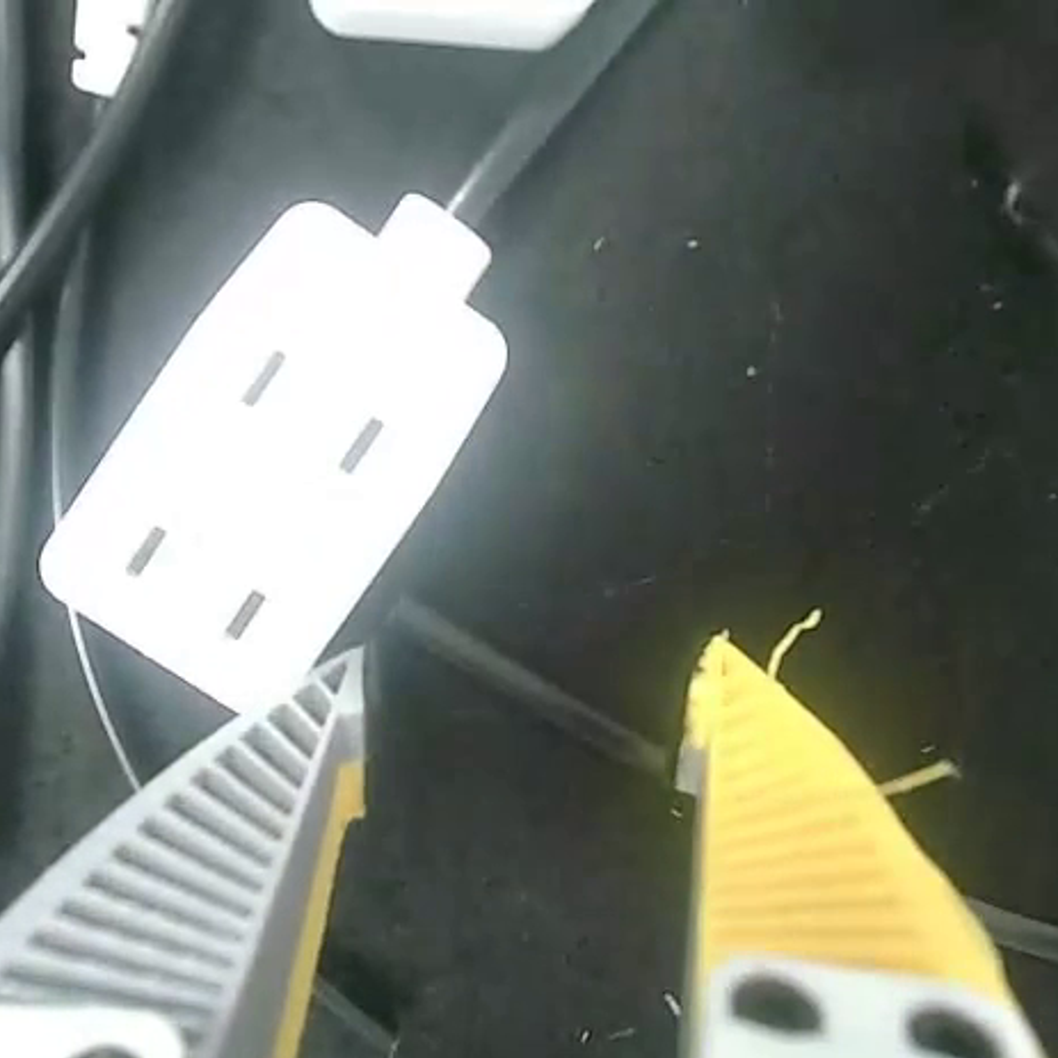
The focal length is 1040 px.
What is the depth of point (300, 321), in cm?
10.7
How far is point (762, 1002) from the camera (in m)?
0.076
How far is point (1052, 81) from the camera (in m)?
0.132
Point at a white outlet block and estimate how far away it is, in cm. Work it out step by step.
Pixel: (270, 515)
Edges: (145, 654), (446, 212)
Span in pixels = √((446 − 145)² + (654 − 212)²) = 535 px
Actual span ≈ 5.8 cm
Distance = focal length × actual span / span in pixels = 1040 × 5.8 / 535 = 11.3 cm
